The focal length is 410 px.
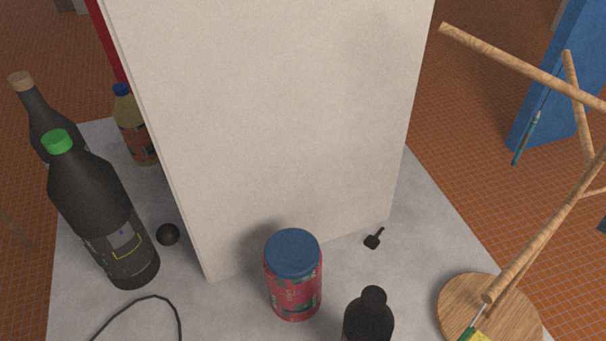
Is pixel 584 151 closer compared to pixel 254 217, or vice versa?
pixel 584 151

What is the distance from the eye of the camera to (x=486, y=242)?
1664mm

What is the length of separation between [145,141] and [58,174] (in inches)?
13.65

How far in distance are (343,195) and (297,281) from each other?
17.8cm

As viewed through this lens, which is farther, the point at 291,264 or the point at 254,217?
the point at 254,217

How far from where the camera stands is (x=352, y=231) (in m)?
0.766

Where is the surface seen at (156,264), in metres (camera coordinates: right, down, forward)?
(-0.255, 0.164, 0.711)

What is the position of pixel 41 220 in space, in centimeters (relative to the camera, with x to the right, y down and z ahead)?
(-115.1, 21.9, 179.8)

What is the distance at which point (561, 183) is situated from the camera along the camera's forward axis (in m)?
1.871

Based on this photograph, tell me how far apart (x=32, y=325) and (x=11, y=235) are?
1.585 feet

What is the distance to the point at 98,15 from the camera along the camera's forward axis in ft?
5.692

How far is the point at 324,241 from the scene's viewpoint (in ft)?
2.470

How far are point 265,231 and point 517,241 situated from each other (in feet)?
4.545

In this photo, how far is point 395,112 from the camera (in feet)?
1.927

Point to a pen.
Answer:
[525,138]

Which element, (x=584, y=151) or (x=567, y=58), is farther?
(x=567, y=58)

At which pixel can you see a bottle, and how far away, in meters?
(132, 126), 0.820 meters

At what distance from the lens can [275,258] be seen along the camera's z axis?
0.563 m

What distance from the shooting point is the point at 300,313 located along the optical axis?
62.4 cm
